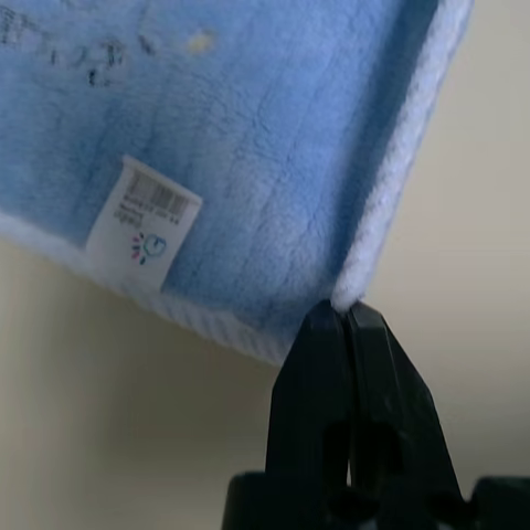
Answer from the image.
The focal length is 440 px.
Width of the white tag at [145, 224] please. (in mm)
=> 22 mm
